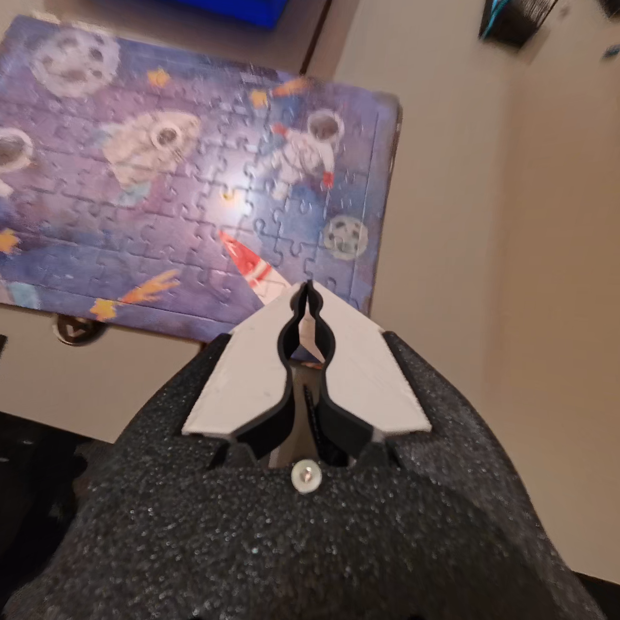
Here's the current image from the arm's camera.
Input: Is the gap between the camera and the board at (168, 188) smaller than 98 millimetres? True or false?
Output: False
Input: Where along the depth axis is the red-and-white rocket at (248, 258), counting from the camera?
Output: 177 millimetres
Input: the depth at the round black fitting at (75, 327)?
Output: 163 millimetres
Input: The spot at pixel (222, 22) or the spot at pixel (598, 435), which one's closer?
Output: The spot at pixel (598, 435)
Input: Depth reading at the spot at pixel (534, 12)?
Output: 212 millimetres
